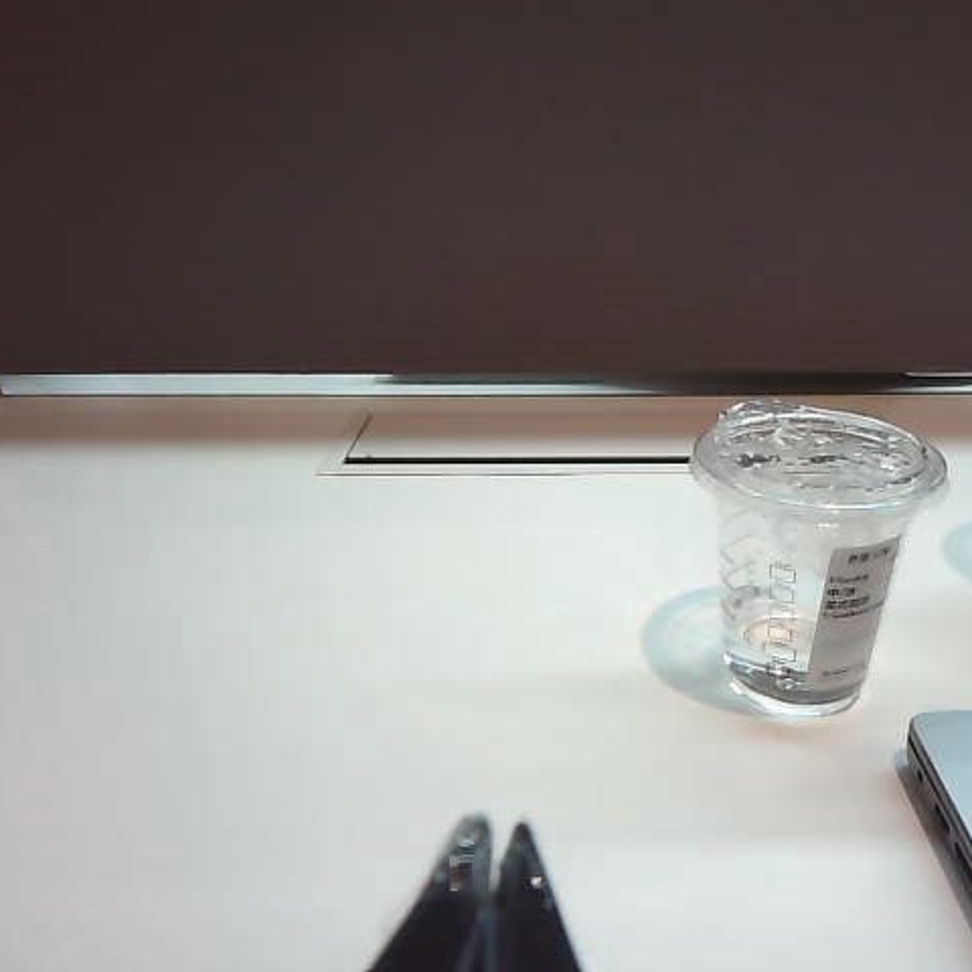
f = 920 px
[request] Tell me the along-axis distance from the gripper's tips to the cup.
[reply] 22.2 cm
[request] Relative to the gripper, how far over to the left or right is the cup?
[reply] right 9.1 cm
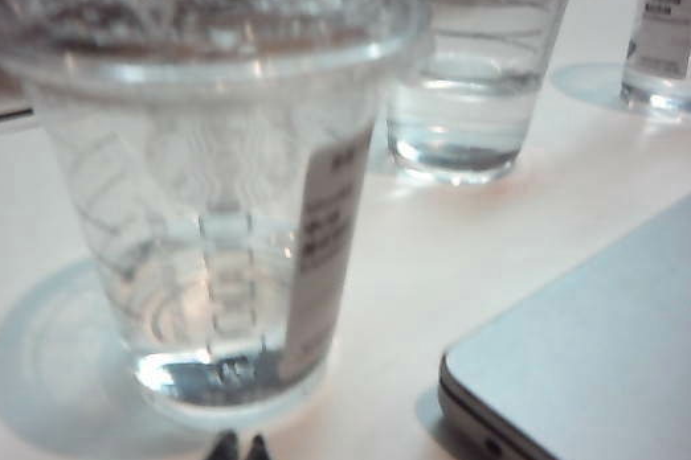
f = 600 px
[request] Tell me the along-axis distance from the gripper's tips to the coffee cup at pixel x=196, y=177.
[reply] 4.4 cm
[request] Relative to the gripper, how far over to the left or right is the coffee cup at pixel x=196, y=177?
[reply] left 1.2 cm
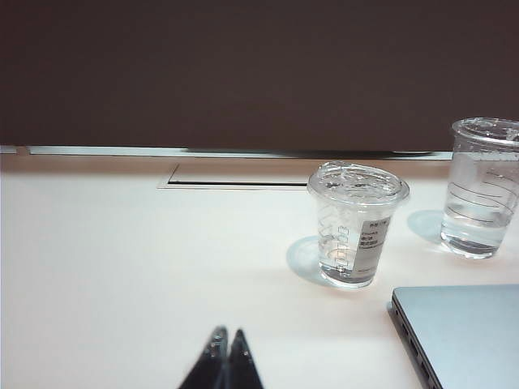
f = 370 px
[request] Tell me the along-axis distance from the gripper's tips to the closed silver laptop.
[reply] 14.9 cm
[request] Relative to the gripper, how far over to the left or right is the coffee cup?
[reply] right 9.1 cm
